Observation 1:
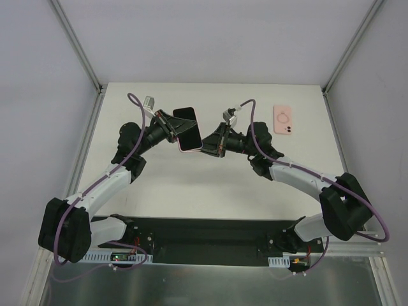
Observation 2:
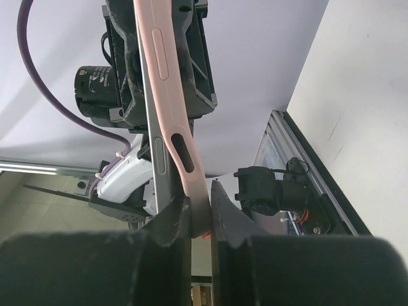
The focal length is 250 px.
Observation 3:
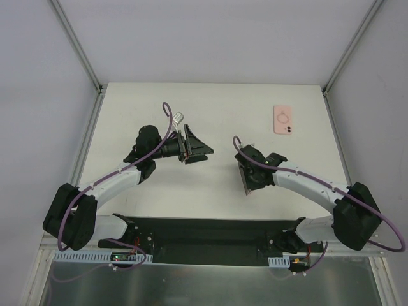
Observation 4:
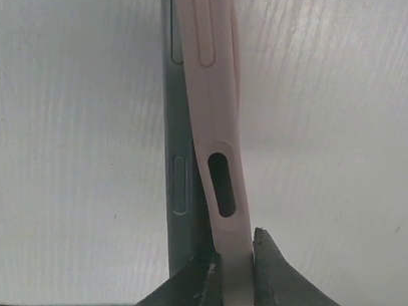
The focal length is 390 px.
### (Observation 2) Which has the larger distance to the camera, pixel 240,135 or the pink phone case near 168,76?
pixel 240,135

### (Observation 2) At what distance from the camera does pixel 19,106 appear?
approx. 67.4 cm

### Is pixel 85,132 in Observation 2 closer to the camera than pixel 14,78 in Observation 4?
no

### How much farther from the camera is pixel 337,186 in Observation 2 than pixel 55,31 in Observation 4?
26.0 cm

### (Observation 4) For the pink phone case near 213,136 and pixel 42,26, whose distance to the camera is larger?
pixel 42,26

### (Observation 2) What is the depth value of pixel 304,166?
approx. 52.0 cm

